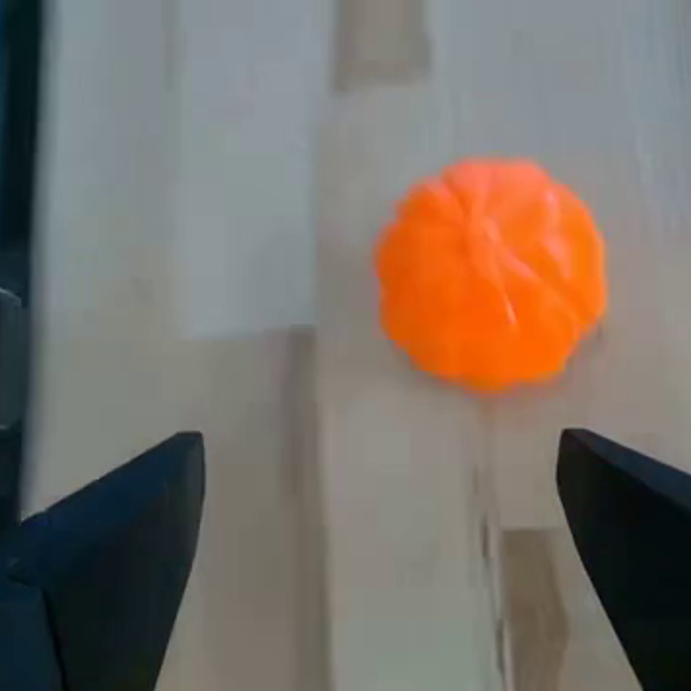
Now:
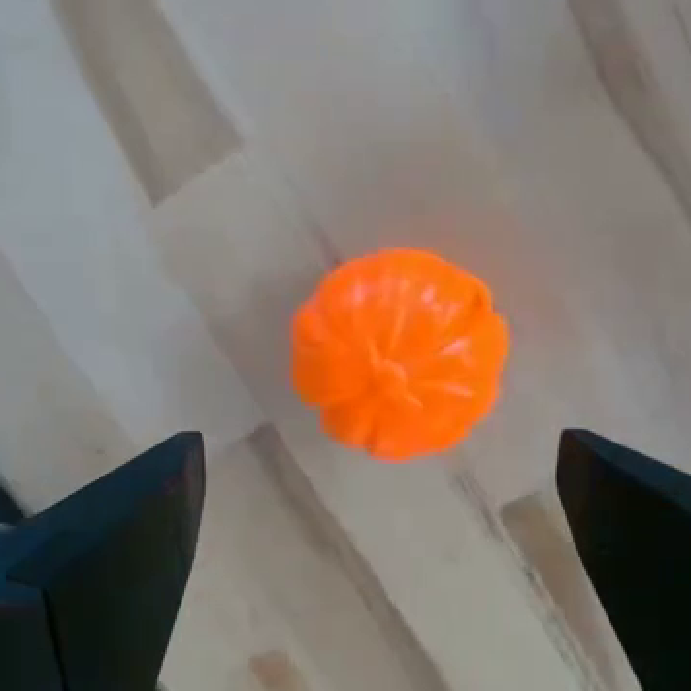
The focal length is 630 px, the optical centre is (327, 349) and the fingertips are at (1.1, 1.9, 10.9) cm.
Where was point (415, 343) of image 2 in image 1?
[520, 225]
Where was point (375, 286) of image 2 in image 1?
[503, 170]
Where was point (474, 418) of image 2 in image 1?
[548, 358]
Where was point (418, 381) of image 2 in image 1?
[512, 257]
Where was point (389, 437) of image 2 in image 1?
[457, 322]
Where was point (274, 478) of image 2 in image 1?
[288, 389]
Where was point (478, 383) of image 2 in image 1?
[569, 303]
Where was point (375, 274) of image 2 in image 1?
[507, 166]
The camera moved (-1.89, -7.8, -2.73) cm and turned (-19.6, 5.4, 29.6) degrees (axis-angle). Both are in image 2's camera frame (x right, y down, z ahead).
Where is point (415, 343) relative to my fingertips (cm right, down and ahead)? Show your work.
Same point in image 1: (520, 225)
Lens distortion: small
With the camera's turn undone = (520, 225) rotated by (19.6, -5.4, -29.6) degrees = (327, -91)
Parallax in y = -91 − 343 = -434 px
Pixels from centre = -91 − 349 = -440 px
Depth = (focal length × move down − pixels from centre × move ahead) ÷ parallax = (630 × (-7.8) − (-440) × (-2.73)) ÷ (-434) = (-4914 − 1201.2) ÷ (-434) = -6115.2 ÷ (-434) = 14.1 cm
Right of the camera = (x − centre x) × depth ÷ focal length = (415 − 327) × 14.1 ÷ 630 = 2.0 cm
Down from the camera = (y − centre y) × depth ÷ focal length = (343 − 349) × 14.1 ÷ 630 = -0.1 cm
Offset = (right, down, depth) − fingertips = (2.0, -0.1, 14.1) − (1.1, 1.9, 10.9) = (0.9, -2.0, 3.2) cm
Would closing now pinch that exact spot? no
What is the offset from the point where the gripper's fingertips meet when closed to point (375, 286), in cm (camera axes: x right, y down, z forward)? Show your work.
Same point in image 1: (503, 170)
Lens distortion: small
With the camera's turn undone = (503, 170) rotated by (19.6, -5.4, -29.6) degrees = (279, -150)
Parallax in y = -150 − 286 = -436 px
Pixels from centre = -150 − 349 = -499 px
Depth = (focal length × move down − pixels from centre × move ahead) ÷ parallax = (630 × (-7.8) − (-499) × (-2.73)) ÷ (-436) = (-4914 − 1362.27) ÷ (-436) = -6276.27 ÷ (-436) = 14.4 cm
Right of the camera = (x − centre x) × depth ÷ focal length = (375 − 327) × 14.4 ÷ 630 = 1.1 cm
Down from the camera = (y − centre y) × depth ÷ focal length = (286 − 349) × 14.4 ÷ 630 = -1.4 cm
Offset = (right, down, depth) − fingertips = (1.1, -1.4, 14.4) − (1.1, 1.9, 10.9) = (0.0, -3.3, 3.5) cm
Would closing now pinch that exact spot? no
